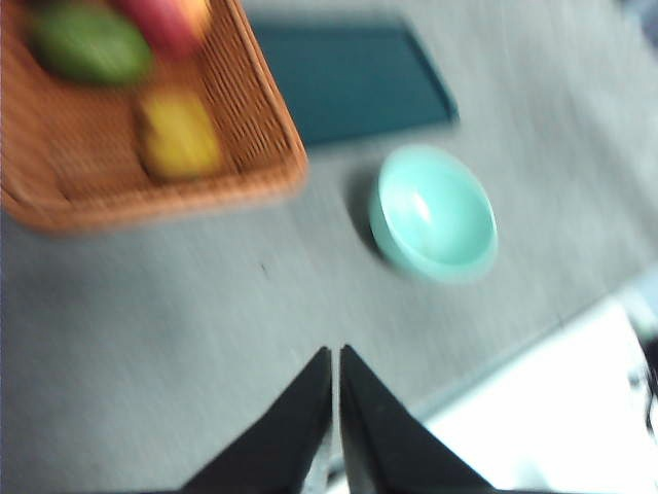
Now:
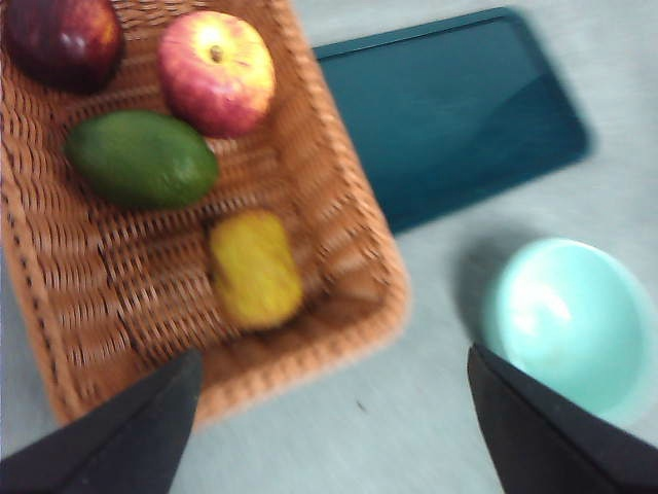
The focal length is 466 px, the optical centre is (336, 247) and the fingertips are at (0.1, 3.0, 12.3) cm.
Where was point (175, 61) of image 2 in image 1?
out of view
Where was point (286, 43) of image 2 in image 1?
out of view
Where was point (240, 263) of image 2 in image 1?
[166, 117]
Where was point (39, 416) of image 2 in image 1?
out of view
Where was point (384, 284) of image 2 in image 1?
[284, 147]
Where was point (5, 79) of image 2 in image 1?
out of view
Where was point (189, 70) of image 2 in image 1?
out of view
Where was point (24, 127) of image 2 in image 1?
out of view
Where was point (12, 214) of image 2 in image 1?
out of view
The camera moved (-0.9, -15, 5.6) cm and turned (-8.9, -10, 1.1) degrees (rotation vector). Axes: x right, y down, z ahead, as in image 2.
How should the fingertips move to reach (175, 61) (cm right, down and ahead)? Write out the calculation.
Same point in image 1: out of view, so can't triangulate
Depth by eye ≈ 26.8 cm
Right of the camera = (x - centre x) · depth / focal length = (175 - 336) · 26.8 / 466 = -9.3 cm
Down from the camera = (y - centre y) · depth / focal length = (61 - 247) · 26.8 / 466 = -10.7 cm
Offset = (right, down, depth) - fingertips = (-9.3, -10.7, 26.8) - (0.1, 3.0, 12.3) = (-9.4, -13.7, 14.5) cm
Between the fingers? no
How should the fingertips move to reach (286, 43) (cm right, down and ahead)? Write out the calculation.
Same point in image 1: out of view, so can't triangulate
Depth by eye ≈ 30.2 cm
Right of the camera = (x - centre x) · depth / focal length = (286 - 336) · 30.2 / 466 = -3.2 cm
Down from the camera = (y - centre y) · depth / focal length = (43 - 247) · 30.2 / 466 = -13.2 cm
Offset = (right, down, depth) - fingertips = (-3.2, -13.2, 30.2) - (0.1, 3.0, 12.3) = (-3.3, -16.2, 17.9) cm
Between the fingers? no
